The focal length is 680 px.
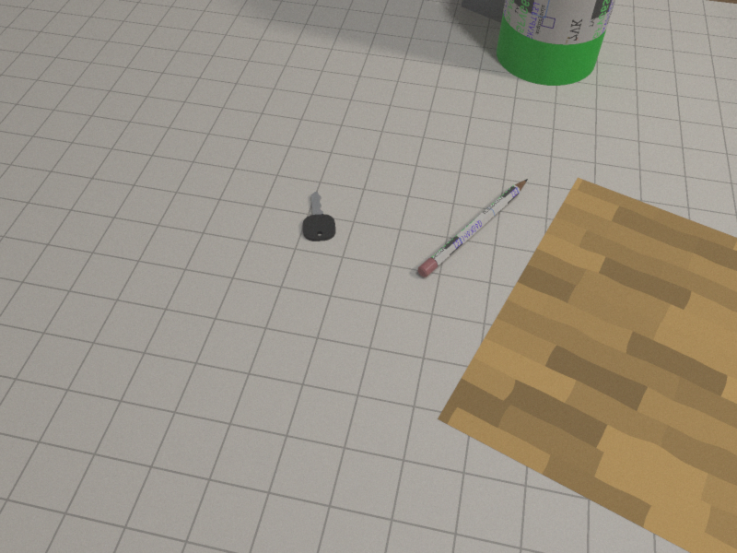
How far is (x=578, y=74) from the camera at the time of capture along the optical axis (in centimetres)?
58.2

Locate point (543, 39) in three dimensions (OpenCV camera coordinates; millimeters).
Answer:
(142, -192, 555)

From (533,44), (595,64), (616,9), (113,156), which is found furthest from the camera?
(616,9)

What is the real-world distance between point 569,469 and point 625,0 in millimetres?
499

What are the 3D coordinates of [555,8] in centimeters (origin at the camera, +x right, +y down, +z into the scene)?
(14.5, -20.8, 53.2)

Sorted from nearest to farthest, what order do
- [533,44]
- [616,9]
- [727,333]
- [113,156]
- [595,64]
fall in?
[727,333] → [113,156] → [533,44] → [595,64] → [616,9]

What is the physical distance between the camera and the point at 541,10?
53.8 cm

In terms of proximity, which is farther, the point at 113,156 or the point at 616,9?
the point at 616,9

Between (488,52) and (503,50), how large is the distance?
2.5 cm

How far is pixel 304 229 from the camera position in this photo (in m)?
0.478

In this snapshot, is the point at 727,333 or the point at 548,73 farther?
the point at 548,73

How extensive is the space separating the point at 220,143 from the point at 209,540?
0.306 metres

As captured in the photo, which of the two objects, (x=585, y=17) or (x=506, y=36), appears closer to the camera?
(x=585, y=17)

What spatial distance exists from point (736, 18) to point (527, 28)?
24.6cm

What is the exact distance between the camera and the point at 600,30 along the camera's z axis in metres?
0.558

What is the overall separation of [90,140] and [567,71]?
1.288ft

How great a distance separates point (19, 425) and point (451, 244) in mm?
286

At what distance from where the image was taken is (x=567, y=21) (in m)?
0.539

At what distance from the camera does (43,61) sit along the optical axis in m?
0.602

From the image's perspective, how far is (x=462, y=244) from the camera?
18.46 inches

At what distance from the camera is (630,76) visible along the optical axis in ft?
1.951

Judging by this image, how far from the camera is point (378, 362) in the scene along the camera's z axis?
0.416 meters

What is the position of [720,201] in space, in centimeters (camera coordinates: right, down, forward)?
(25.9, -5.5, 50.2)
